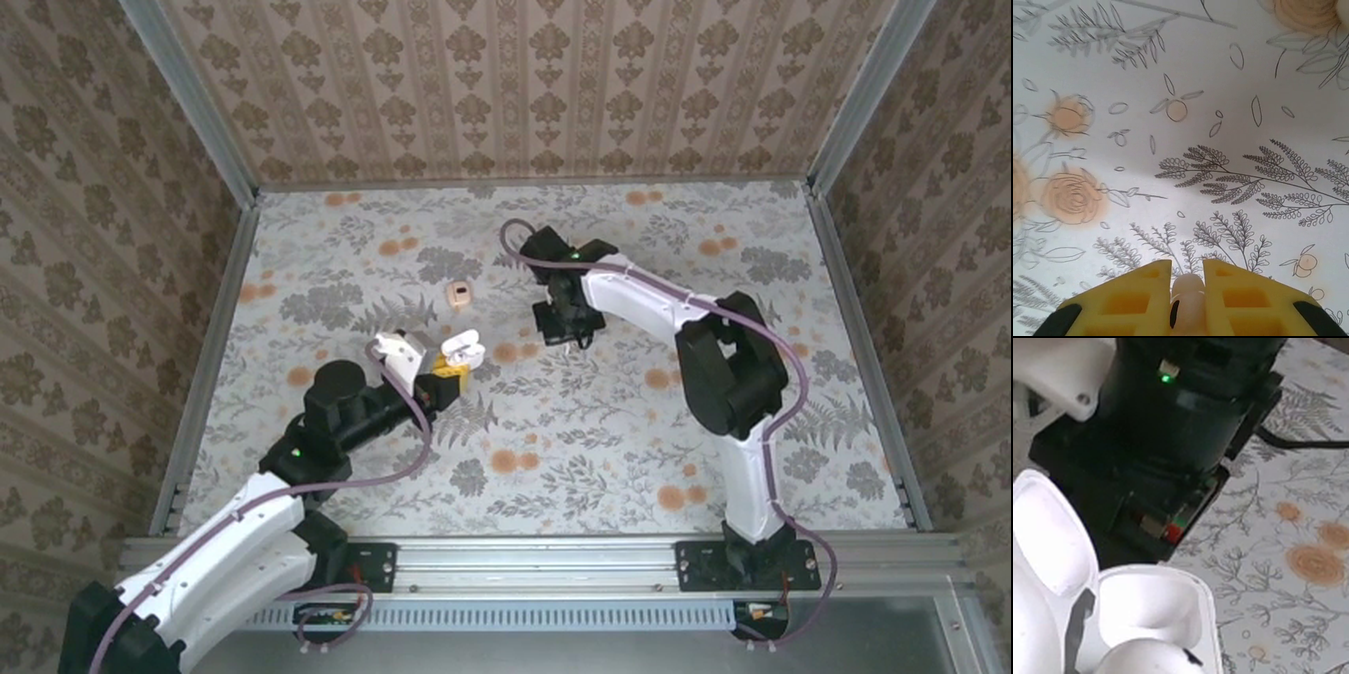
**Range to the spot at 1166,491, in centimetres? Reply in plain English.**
25.1 cm from the camera.

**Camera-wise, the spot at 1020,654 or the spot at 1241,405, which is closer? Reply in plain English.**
Pretty sure it's the spot at 1020,654.

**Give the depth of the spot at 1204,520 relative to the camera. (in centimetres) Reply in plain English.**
Close to 46.0 cm.

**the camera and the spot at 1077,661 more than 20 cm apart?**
no

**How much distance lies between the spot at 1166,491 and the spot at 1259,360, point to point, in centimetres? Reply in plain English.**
They're about 5.9 cm apart.

